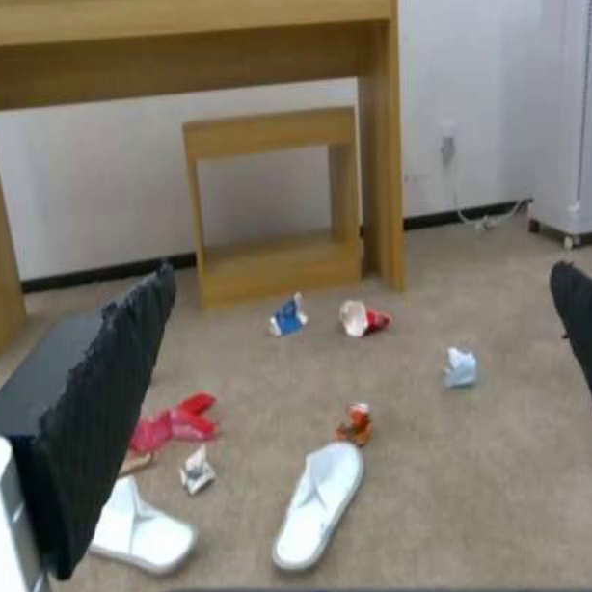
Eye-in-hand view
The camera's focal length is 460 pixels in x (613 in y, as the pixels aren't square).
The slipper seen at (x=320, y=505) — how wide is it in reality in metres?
roughly 0.09 m
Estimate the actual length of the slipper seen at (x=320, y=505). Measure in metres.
roughly 0.23 m
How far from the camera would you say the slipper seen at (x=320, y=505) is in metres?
roughly 0.78 m
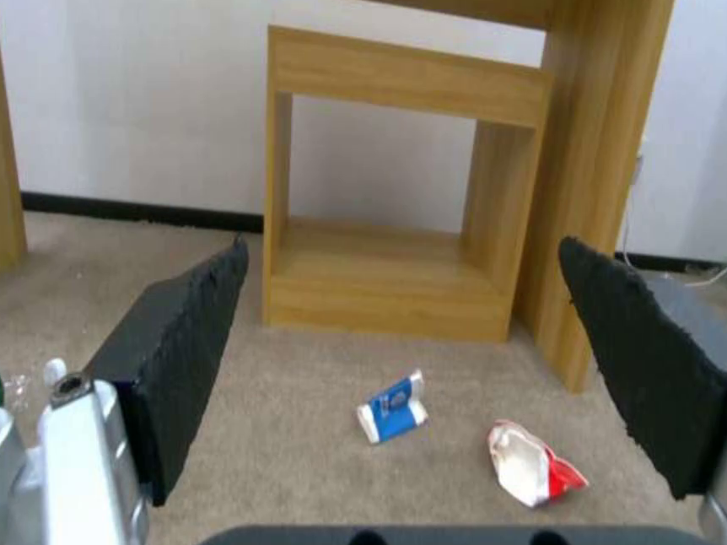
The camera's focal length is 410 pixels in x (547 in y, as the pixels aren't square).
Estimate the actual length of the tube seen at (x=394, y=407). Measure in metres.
roughly 0.11 m
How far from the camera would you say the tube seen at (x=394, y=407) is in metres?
roughly 0.69 m
